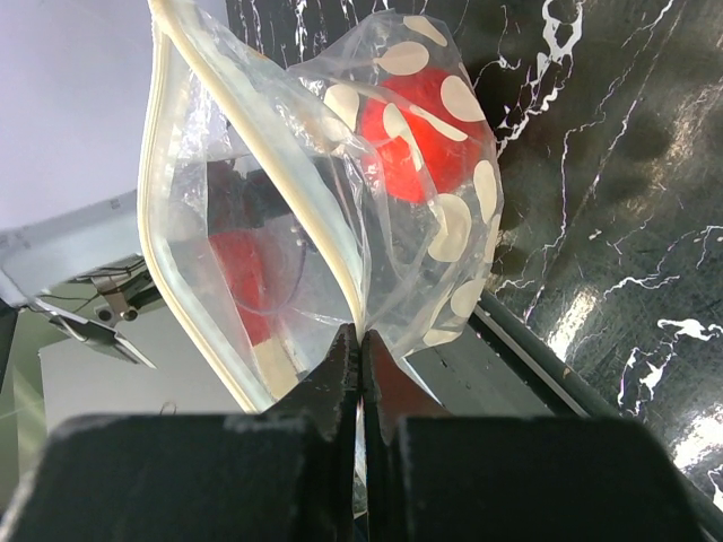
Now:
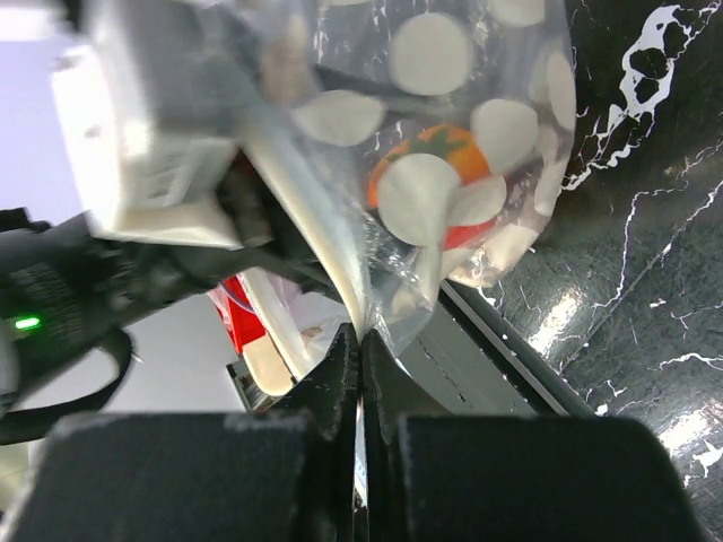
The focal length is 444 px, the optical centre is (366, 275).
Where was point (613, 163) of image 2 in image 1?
[545, 107]
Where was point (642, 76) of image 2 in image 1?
[559, 22]
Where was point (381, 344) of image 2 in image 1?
on the gripper
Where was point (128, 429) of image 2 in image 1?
on the gripper
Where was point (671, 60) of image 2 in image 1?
[579, 4]
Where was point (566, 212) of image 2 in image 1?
[513, 162]
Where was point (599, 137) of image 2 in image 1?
[531, 84]
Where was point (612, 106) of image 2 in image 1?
[539, 54]
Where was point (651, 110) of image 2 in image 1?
[569, 52]
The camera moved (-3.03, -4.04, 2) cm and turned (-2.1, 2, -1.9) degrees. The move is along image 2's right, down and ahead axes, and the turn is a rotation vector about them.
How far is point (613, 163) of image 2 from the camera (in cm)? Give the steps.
In image 1: (545, 107)
Lens distortion: small
With the camera's turn undone = (545, 107) rotated by (2.1, -2, 1.9) degrees = (535, 96)
Shift in x = 535 − 613 = -78 px
Pixels from centre = 535 − 366 = 169 px
Depth = (focal length × move right − pixels from centre × move ahead) ÷ shift = (444 × (-3.03) − 169 × 2) ÷ (-78) = (-1345.32 − 338) ÷ (-78) = -1683.32 ÷ (-78) = 21.6 cm
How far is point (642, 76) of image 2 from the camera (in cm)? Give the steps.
In image 1: (559, 22)
Lens distortion: small
With the camera's turn undone = (559, 22) rotated by (2.1, -2, 1.9) degrees = (553, 10)
Shift in x = 553 − 642 = -89 px
Pixels from centre = 553 − 366 = 187 px
Depth = (focal length × move right − pixels from centre × move ahead) ÷ shift = (444 × (-3.03) − 187 × 2) ÷ (-89) = (-1345.32 − 374) ÷ (-89) = -1719.32 ÷ (-89) = 19.3 cm
